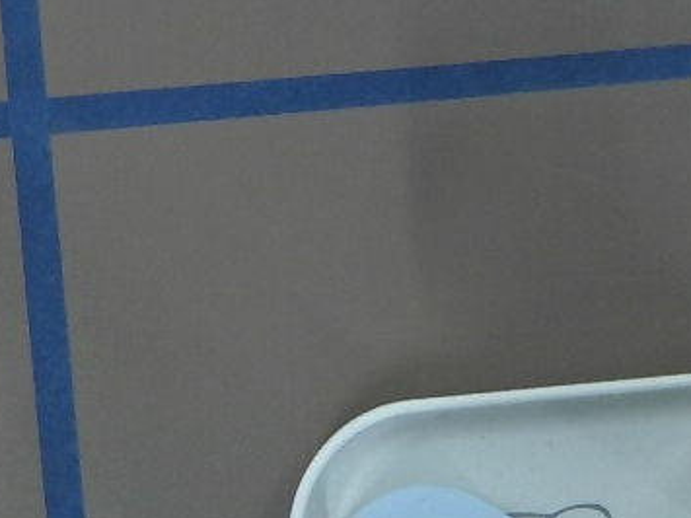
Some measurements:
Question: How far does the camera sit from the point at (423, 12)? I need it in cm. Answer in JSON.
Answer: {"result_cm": 25.0}

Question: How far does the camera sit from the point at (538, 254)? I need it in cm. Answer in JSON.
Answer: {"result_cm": 25.5}

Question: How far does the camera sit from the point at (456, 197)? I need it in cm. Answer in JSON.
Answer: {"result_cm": 25.2}

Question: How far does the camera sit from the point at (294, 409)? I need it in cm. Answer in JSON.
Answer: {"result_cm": 25.1}

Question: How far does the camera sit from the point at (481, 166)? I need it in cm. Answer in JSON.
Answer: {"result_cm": 25.3}

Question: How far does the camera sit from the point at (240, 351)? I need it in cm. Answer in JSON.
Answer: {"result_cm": 24.9}

